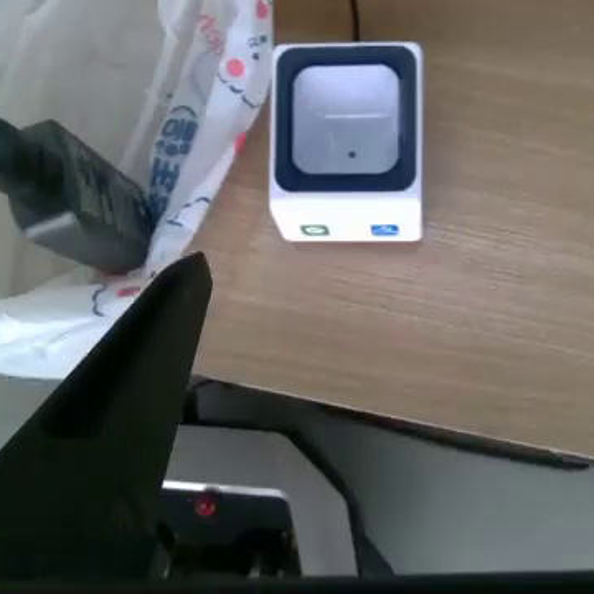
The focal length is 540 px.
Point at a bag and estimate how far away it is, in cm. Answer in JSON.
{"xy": [144, 71], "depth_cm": 40.9}
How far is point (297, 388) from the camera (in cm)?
36.4
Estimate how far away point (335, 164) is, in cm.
33.5
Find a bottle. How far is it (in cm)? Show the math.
Position in the image: (78, 212)
Edges: (17, 223), (80, 140)
Apparent span = sqrt((80 - 17)^2 + (223 - 140)^2) = 104 px
Physical span: about 6.0 cm
Distance = focal length * physical span / apparent span = 540 * 6.0 / 104 = 31.2 cm
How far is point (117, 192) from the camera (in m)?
0.345
